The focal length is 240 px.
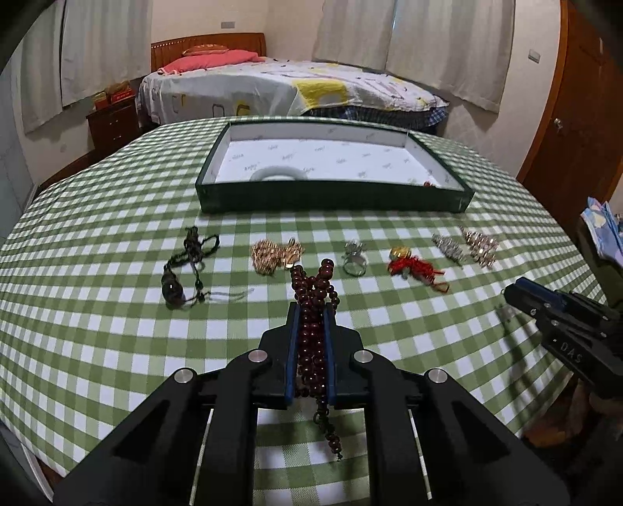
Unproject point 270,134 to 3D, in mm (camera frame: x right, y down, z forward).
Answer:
(-69, -195, 365)

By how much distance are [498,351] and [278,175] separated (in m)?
0.301

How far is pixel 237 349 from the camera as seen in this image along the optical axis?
5.50 inches

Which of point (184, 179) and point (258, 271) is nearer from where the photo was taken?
point (258, 271)

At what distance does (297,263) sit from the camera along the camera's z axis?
194mm

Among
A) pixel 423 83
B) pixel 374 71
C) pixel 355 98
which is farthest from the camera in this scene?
pixel 374 71

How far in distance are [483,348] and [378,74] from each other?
6.700 feet

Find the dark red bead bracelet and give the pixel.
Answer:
[312,335]

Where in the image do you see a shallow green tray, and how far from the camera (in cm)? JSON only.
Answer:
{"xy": [335, 201], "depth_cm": 24.0}

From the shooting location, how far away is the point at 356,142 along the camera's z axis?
0.393 meters

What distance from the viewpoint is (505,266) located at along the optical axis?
21.6 centimetres

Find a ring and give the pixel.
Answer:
(354, 259)

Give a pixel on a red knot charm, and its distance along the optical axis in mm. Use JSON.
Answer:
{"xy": [415, 269], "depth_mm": 191}

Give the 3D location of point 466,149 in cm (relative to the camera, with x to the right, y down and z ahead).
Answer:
(47.1, -30.9, 57.1)

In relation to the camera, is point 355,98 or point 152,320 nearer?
point 152,320

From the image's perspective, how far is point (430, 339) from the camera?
0.154 m

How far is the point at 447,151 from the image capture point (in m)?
0.461

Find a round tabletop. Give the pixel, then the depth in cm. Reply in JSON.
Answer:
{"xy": [117, 350], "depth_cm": 11.9}

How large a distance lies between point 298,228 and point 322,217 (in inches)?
1.16

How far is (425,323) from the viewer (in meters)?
0.163

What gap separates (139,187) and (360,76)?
4.131 feet

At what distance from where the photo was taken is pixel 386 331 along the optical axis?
0.158 metres

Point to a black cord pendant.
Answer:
(172, 290)
